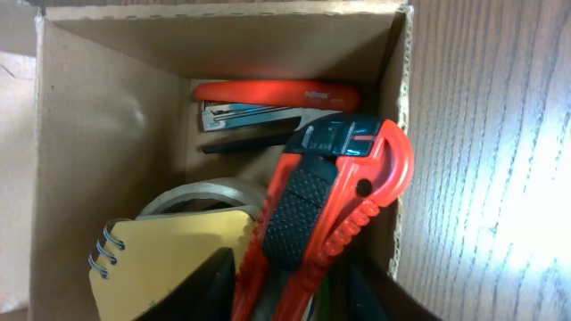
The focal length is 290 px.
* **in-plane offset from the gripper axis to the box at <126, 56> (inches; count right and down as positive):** [-3.3, -2.2]
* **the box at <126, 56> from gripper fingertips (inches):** 5.3
